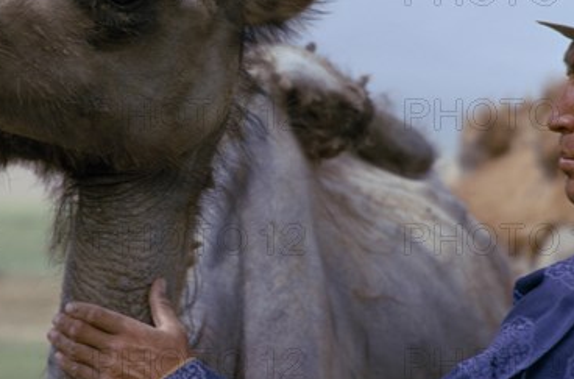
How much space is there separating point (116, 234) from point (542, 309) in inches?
45.1

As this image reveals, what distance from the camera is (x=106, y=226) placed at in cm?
411

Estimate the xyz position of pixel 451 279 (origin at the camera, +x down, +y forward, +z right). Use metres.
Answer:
(0.32, 6.35, 0.58)

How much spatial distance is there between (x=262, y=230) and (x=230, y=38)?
3.22 feet

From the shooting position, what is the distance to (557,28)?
3.76 metres

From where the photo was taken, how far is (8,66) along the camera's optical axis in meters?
3.91

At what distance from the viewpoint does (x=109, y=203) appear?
13.6ft

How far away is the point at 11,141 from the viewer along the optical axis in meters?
4.15

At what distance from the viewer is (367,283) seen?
566 centimetres

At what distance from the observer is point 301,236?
5.18 meters

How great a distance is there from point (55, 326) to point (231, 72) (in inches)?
30.1

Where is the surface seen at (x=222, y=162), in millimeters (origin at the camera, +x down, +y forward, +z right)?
(-65, 4419, -160)

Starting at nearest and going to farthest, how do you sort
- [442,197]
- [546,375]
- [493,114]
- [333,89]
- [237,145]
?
1. [546,375]
2. [237,145]
3. [333,89]
4. [442,197]
5. [493,114]

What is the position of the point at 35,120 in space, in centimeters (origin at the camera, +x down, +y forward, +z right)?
(-15, 399, -56)

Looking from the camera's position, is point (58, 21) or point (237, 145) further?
point (237, 145)

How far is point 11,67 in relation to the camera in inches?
154

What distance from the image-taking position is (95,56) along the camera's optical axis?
400 cm

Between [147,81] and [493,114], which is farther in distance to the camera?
[493,114]

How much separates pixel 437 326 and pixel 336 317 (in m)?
0.71

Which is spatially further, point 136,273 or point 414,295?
point 414,295

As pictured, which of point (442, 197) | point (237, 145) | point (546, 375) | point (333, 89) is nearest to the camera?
point (546, 375)

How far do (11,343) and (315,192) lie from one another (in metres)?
14.3

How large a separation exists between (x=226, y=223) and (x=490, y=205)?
7.71 m
